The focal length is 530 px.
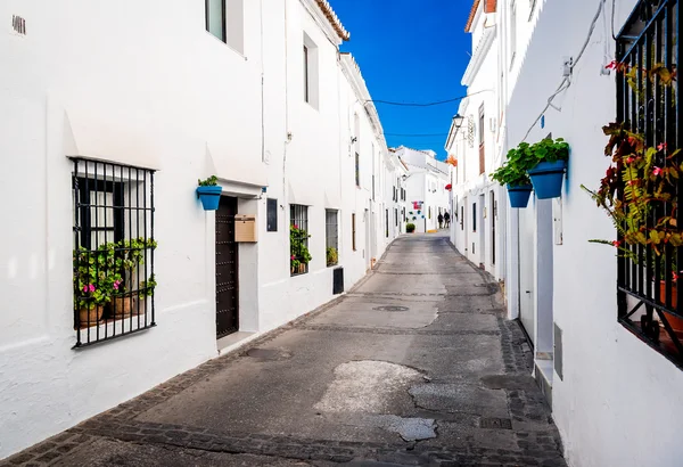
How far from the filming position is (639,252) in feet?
7.72

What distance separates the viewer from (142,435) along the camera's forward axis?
4.62 m

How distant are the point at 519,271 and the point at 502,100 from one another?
12.1 feet

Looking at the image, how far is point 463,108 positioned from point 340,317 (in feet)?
42.6

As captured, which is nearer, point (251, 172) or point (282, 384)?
point (282, 384)

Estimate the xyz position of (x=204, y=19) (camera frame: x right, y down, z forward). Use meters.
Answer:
(-1.84, -2.86, 7.05)

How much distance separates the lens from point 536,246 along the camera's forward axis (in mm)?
6043

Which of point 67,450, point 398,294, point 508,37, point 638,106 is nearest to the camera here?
point 638,106

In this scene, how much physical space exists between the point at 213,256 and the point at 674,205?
6136 mm

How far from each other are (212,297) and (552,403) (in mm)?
4471

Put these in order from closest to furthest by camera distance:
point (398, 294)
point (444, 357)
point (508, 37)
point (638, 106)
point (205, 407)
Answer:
point (638, 106), point (205, 407), point (444, 357), point (508, 37), point (398, 294)

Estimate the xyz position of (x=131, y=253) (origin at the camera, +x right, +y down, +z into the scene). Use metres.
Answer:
(-2.27, 0.22, 5.69)

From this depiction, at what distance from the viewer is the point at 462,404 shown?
5387 mm

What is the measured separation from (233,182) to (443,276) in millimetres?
10740

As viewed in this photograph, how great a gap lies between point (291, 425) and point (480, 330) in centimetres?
503

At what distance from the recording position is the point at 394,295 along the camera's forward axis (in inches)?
532

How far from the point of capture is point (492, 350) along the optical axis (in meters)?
7.64

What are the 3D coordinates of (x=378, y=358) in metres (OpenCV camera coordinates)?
(0.51, 1.73, 7.28)

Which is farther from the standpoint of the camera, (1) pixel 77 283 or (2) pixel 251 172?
(2) pixel 251 172

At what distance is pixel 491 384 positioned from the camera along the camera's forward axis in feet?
19.8

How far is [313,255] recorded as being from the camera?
1163cm

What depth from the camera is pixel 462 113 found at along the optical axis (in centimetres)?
2133
